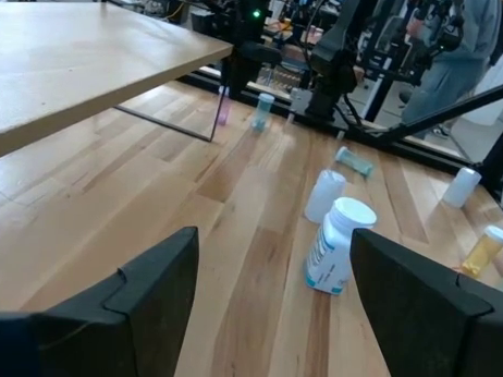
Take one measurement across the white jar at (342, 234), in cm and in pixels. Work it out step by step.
True size: about 9.1 cm
Edges: (316, 289), (358, 202)
Apparent size = sqrt((358 - 316)^2 + (289 - 202)^2) = 97 px
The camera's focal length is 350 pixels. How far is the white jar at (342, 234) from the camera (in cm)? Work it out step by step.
Distance = focal length * true size / apparent size = 350 * 9.1 / 97 = 32.8 cm
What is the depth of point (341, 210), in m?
0.305
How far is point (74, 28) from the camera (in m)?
0.322
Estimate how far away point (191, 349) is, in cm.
25.2
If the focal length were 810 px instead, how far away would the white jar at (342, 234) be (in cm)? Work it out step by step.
Distance = focal length * true size / apparent size = 810 * 9.1 / 97 = 76.0 cm
